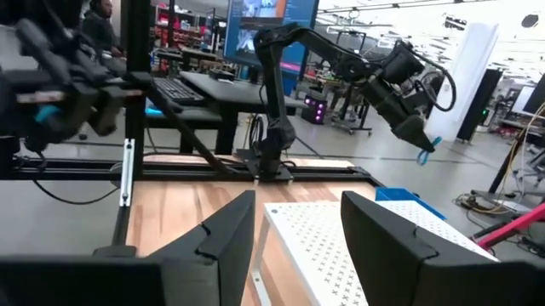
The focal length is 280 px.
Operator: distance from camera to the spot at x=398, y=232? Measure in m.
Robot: Around 0.070 metres.
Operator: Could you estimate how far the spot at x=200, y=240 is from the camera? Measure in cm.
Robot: Around 6.6 centimetres.
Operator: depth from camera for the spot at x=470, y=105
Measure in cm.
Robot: Around 518.8 centimetres.
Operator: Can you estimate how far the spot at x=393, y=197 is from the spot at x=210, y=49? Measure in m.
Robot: Around 3.549 metres.
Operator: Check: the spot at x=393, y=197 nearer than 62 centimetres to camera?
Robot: No.
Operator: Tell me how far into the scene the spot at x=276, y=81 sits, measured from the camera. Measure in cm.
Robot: Around 73.6 centimetres.
